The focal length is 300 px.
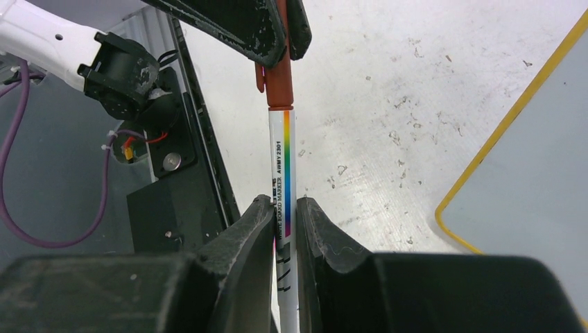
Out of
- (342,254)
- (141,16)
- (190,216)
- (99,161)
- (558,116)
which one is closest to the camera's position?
(342,254)

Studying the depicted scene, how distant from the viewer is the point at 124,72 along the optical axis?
361 mm

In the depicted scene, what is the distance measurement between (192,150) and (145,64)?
0.132 m

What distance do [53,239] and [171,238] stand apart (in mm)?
212

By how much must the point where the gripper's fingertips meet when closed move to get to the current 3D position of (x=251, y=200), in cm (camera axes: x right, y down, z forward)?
(-5.1, 2.8, 25.5)

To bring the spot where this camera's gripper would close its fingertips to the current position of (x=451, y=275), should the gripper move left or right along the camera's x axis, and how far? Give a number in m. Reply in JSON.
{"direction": "right", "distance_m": 0.020}

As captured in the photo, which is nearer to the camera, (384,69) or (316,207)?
(316,207)

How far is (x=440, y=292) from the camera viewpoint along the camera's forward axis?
30 mm

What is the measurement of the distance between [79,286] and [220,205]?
0.392 m

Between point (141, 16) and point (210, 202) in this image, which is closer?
point (210, 202)

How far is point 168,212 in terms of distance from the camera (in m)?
0.426

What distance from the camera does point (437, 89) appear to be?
0.396m

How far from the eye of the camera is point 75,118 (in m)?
0.546

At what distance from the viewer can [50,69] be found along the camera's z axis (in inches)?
13.29

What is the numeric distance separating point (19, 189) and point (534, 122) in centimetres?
71.5

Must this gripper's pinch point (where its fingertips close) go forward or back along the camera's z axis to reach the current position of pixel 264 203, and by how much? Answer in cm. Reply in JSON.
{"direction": "back", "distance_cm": 2.2}

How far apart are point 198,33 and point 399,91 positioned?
378 mm

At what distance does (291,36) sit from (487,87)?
1.198 feet

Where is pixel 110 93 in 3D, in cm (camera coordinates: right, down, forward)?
(-21.7, -8.7, 35.8)

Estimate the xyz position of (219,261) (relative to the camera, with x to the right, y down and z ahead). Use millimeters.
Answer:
(-17, 22, 71)

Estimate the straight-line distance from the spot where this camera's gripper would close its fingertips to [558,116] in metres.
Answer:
0.188

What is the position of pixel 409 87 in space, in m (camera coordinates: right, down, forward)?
(0.160, -0.107, 0.408)

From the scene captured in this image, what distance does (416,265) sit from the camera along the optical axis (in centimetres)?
3.2

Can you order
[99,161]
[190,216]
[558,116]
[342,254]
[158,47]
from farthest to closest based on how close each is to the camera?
[158,47], [99,161], [190,216], [558,116], [342,254]

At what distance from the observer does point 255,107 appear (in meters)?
0.458

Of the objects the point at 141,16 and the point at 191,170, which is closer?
the point at 191,170

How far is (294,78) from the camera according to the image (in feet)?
1.512
